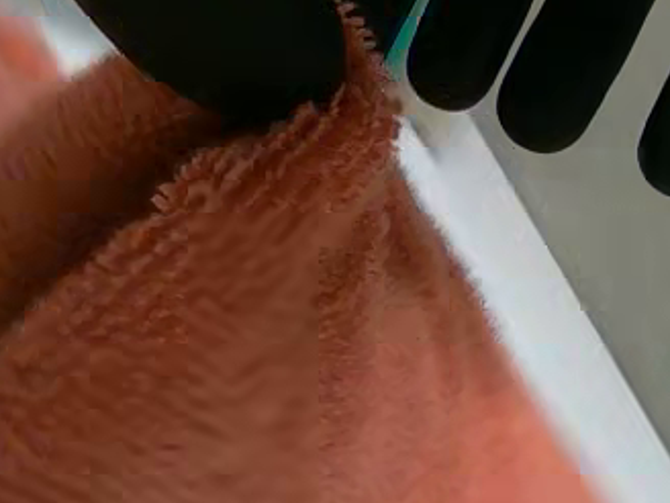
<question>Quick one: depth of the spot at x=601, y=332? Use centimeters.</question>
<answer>61.2 cm.</answer>
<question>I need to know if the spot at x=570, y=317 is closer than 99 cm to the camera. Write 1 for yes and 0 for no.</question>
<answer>1</answer>
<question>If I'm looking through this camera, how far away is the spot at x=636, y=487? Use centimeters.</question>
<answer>47.7 cm.</answer>
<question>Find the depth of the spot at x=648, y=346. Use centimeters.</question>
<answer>66.3 cm.</answer>
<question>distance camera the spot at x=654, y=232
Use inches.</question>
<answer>26.1 in.</answer>
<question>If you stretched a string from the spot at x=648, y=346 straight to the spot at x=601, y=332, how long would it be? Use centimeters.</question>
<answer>7.9 cm.</answer>
